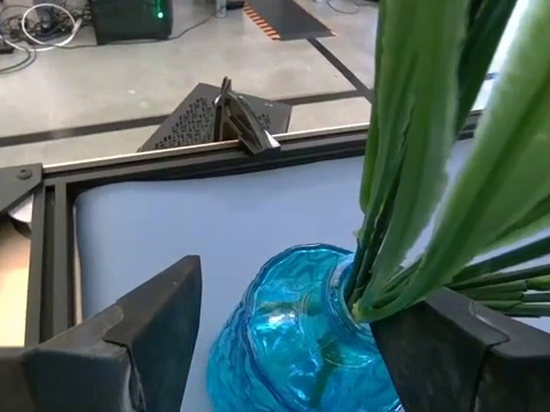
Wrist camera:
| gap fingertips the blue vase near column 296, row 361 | 3.3 cm |
